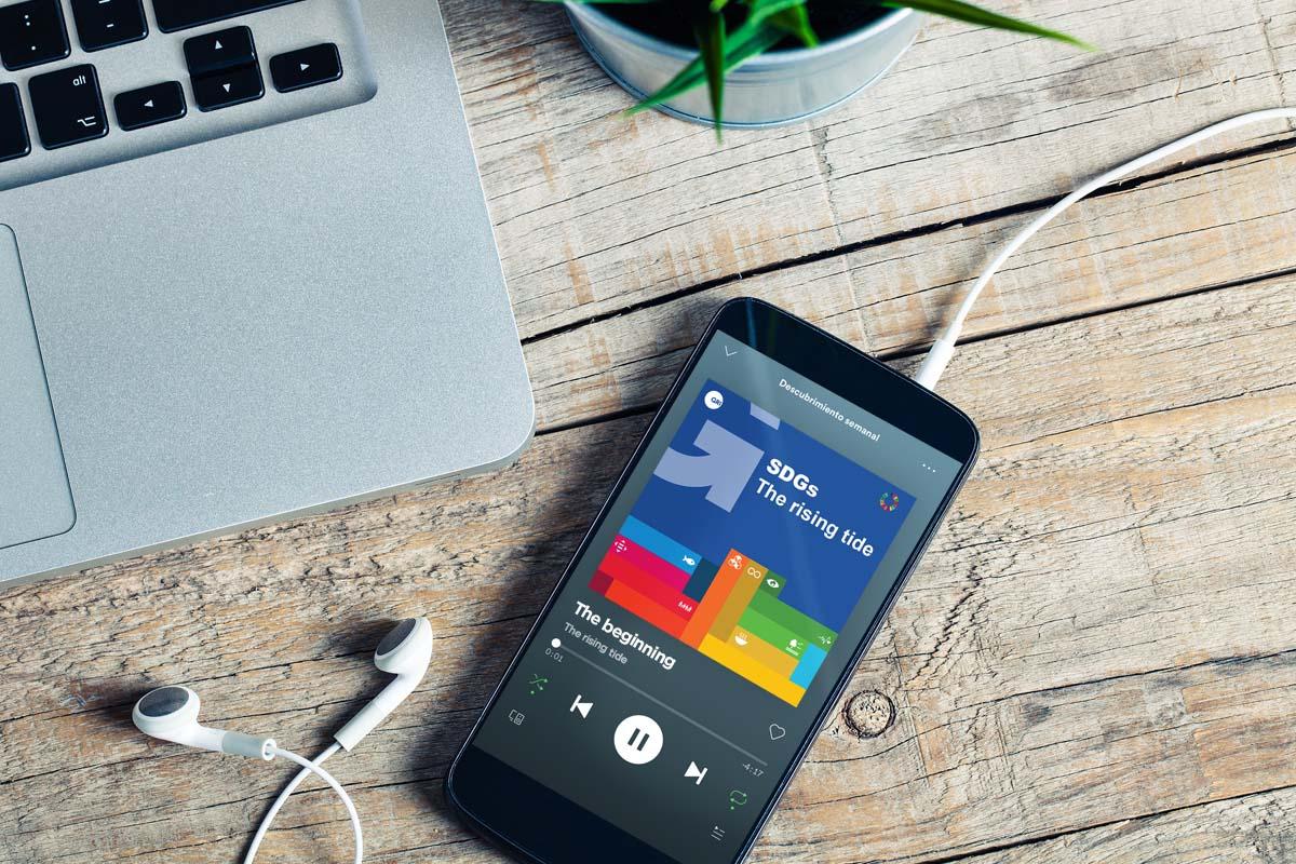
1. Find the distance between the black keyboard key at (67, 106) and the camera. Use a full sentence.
Measured from the camera, the black keyboard key at (67, 106) is 337 mm away.
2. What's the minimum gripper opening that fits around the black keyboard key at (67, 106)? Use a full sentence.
A gripper closing on the black keyboard key at (67, 106) needs an opening of about 16 mm.
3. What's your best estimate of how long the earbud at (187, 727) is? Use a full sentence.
In the real world, the longest dimension of the earbud at (187, 727) is about 36 mm.
